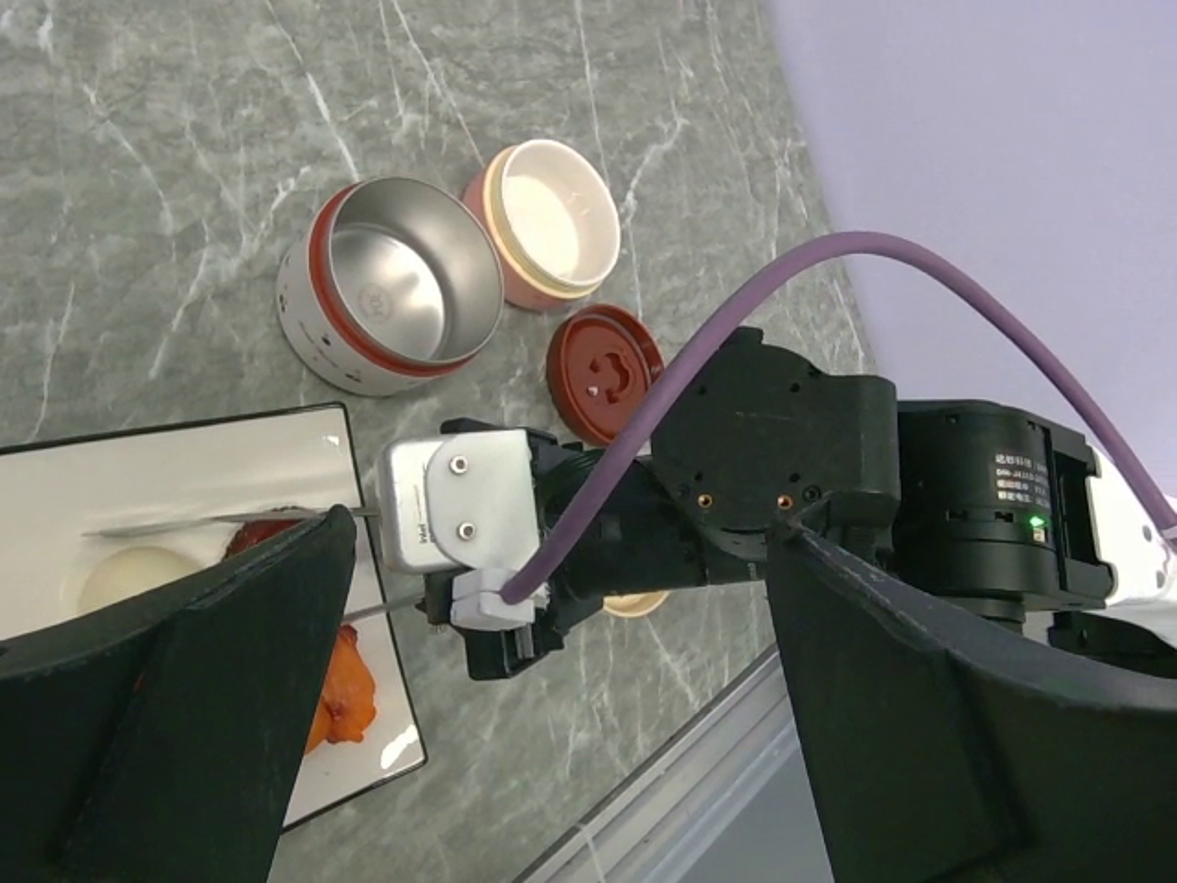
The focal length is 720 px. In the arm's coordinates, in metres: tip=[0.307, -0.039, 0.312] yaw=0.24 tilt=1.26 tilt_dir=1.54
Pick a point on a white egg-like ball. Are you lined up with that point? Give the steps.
White egg-like ball: pixel (133, 571)
Spot straight below the gripper: (396, 561)
Offset right in the image ≈ -0.038 m
Offset up in the image ≈ 0.009 m
Image right, in the arm's axes = (cos(yaw), sin(yaw)) = (cos(0.24), sin(0.24)) = (0.971, 0.238)
Image up, in the arm's axes = (-sin(yaw), cos(yaw)) = (-0.238, 0.971)
Move = offset right × image right + offset up × image up = -0.038 × (0.971, 0.238) + 0.009 × (-0.238, 0.971) = (-0.039, 0.000) m
Goal = tip + move = (0.307, -0.039) + (-0.039, 0.000) = (0.268, -0.039) m
Distance to move = √((-0.039)² + 0.000²) = 0.039 m
Lined up (within 0.02 m)? 0.039 ≥ 0.02, so no
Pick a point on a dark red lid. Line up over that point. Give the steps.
Dark red lid: pixel (602, 354)
Spot straight below the gripper: (396, 561)
Offset right in the image ≈ 0.261 m
Offset up in the image ≈ 0.207 m
Image right, in the arm's axes = (cos(yaw), sin(yaw)) = (cos(0.24), sin(0.24)) = (0.971, 0.238)
Image up, in the arm's axes = (-sin(yaw), cos(yaw)) = (-0.238, 0.971)
Move = offset right × image right + offset up × image up = 0.261 × (0.971, 0.238) + 0.207 × (-0.238, 0.971) = (0.204, 0.263) m
Goal = tip + move = (0.307, -0.039) + (0.204, 0.263) = (0.511, 0.224) m
Distance to move = √(0.204² + 0.263²) = 0.333 m
Lined up to begin with (within 0.02 m)? 0.333 ≥ 0.02, so no
